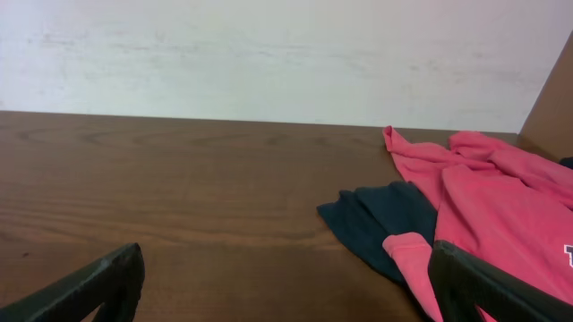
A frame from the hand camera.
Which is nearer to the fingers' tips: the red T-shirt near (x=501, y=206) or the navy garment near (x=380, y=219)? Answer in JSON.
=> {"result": "navy garment"}
